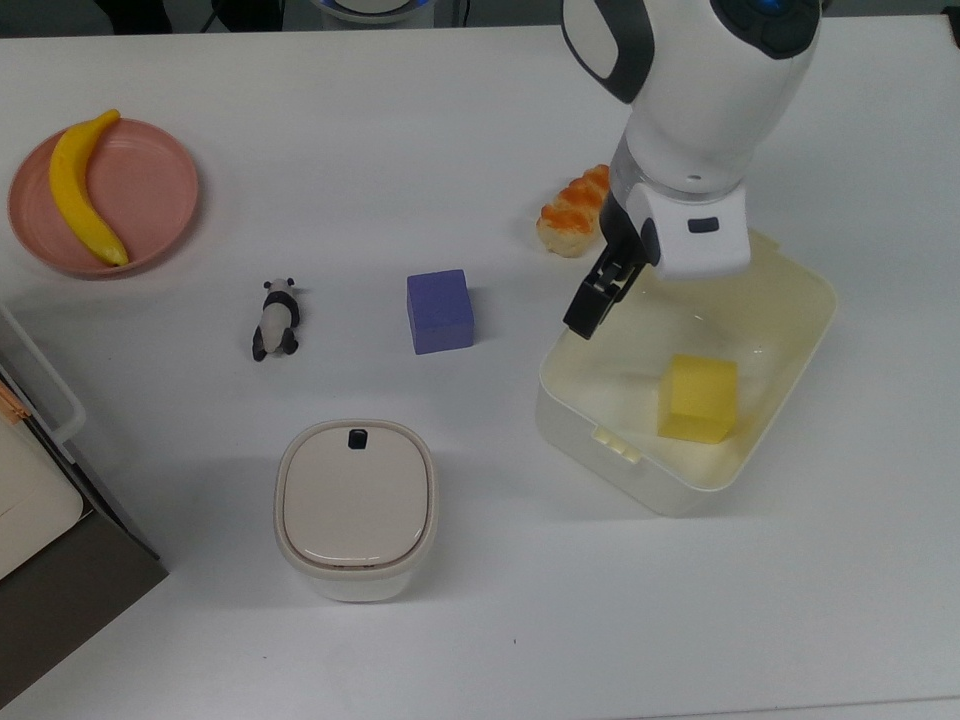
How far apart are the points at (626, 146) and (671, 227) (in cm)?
6.4
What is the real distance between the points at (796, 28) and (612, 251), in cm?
23.2
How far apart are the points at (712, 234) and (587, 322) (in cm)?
15.4
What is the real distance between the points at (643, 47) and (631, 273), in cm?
21.7
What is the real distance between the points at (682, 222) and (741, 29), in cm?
14.4
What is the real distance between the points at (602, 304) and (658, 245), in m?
0.10
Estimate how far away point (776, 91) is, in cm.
51.6
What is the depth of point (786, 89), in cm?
52.0
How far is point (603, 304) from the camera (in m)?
0.70
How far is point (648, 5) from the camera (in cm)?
53.8
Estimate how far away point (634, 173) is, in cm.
61.0
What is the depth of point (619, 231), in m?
0.68
